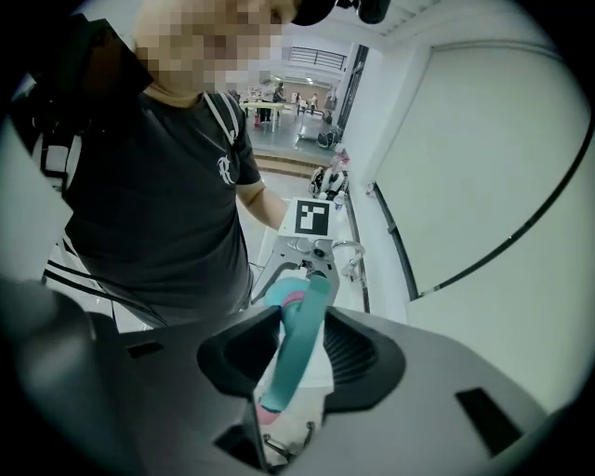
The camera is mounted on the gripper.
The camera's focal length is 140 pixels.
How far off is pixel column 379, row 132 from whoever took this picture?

Approximately 153.7 centimetres.

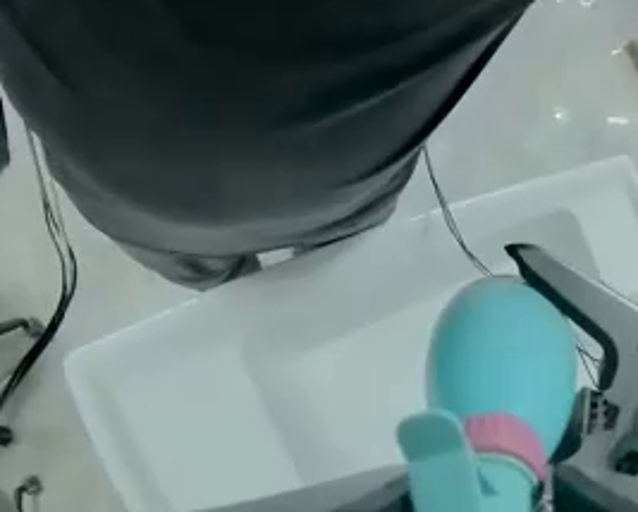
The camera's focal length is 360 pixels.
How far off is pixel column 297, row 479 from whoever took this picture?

Approximately 45.4 centimetres.

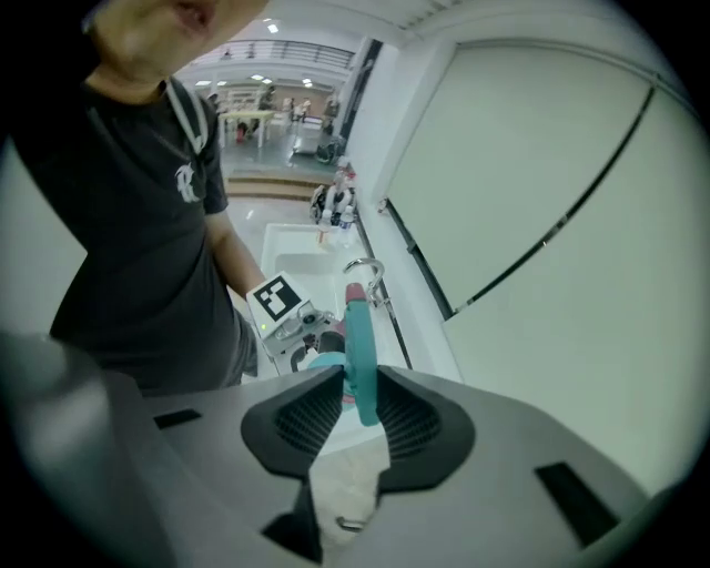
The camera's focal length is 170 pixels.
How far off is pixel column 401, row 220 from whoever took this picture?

Approximately 194.7 centimetres.

